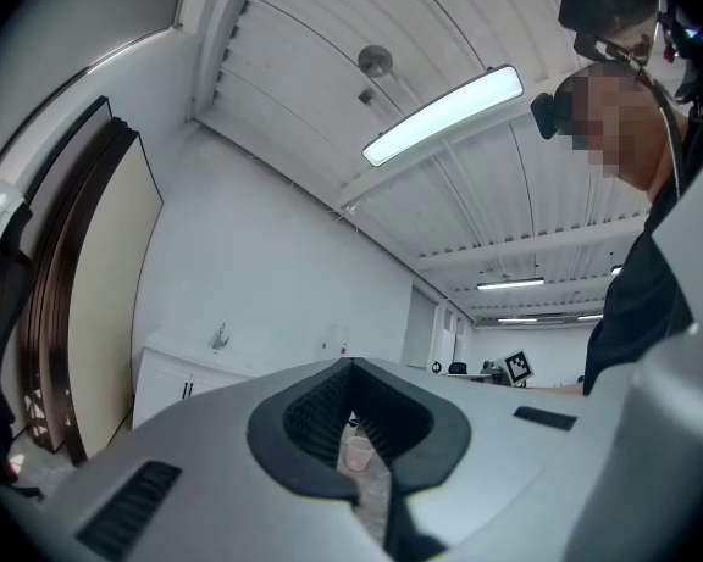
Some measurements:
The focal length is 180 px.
### I want to know how far point (404, 131) is from the camera. Report lengths in centimeters. Tell me briefly.
101cm from the camera.

### I want to know how far point (339, 133) is from the camera. Report lengths in centimeters. Tell me briefly.
149cm from the camera.

### I want to know how far point (405, 362) is from the camera. Report lengths in centimeters. Tell me briefly.
353cm from the camera.

### I want to know how far point (271, 313) is from the camera. Report lengths in centimeters. Tell me briefly.
183cm from the camera.

### I want to know how far point (439, 348) is from the camera. Report lengths in centimeters. Tell me briefly.
426cm from the camera.

### I want to know how far point (469, 279) is from the camera. Report lengths in centimeters. Tell me briefly.
368cm from the camera.

### Distance of point (244, 321) from camera < 200cm? Return a boolean.
True

